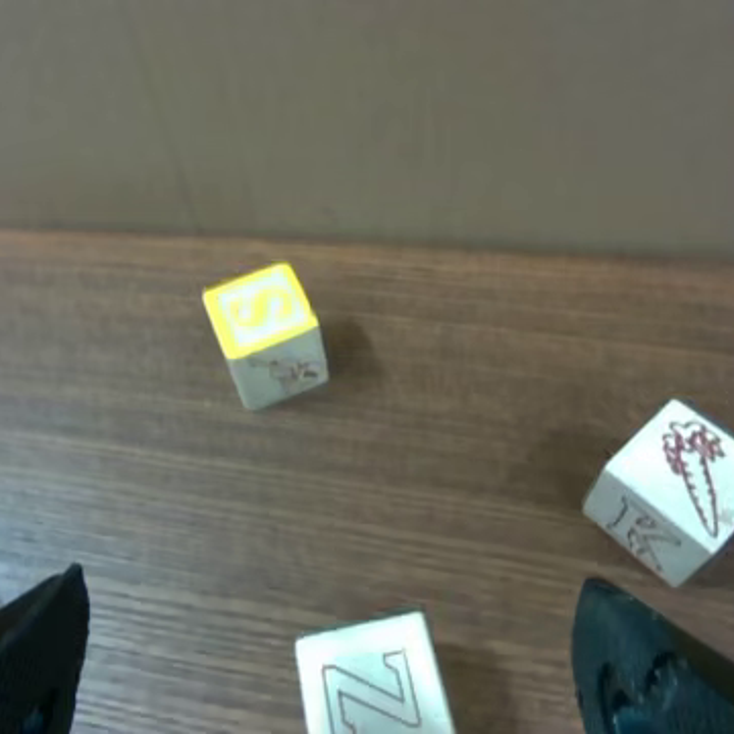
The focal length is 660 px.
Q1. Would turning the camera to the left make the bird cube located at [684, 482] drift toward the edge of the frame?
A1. Yes

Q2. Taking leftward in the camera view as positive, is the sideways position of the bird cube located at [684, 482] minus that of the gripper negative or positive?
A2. Negative

